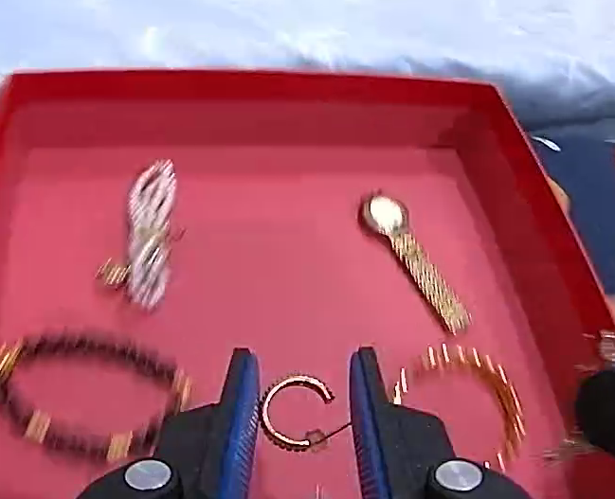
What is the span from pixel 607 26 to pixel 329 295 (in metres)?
0.338

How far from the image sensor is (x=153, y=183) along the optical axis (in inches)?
9.90

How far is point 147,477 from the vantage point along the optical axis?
0.078 meters

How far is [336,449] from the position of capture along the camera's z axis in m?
0.211

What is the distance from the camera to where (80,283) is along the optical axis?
22.9cm

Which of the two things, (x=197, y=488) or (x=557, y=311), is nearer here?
(x=197, y=488)

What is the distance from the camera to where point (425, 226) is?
0.924 ft

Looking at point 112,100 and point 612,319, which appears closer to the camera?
point 612,319

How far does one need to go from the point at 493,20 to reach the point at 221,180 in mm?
220

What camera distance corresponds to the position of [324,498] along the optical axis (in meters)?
0.189

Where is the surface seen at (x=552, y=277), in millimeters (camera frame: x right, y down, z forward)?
(109, 14, 243)

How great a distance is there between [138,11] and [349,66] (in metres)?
0.117

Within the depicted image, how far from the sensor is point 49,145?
257 mm

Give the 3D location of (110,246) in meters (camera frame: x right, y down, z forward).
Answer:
(-0.085, -0.001, 0.242)

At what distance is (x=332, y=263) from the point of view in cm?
25.9

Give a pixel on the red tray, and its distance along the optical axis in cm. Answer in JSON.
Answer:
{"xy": [539, 186], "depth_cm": 25.1}

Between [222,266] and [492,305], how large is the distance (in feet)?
0.409

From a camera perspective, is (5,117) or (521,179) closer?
(5,117)
